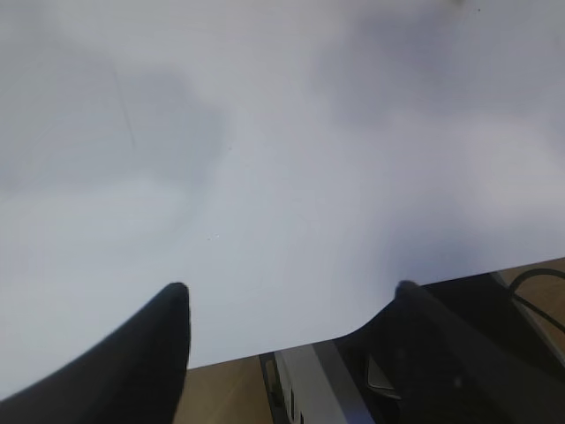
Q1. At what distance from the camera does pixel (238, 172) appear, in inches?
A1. Approximately 10.2 inches.

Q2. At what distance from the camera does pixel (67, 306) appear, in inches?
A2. Approximately 10.2 inches.

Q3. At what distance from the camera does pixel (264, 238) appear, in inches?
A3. Approximately 10.6 inches.

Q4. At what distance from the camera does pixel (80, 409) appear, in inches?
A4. Approximately 2.5 inches.

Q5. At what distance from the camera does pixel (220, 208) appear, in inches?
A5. Approximately 10.3 inches.

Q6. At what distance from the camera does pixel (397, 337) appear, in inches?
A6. Approximately 4.4 inches.

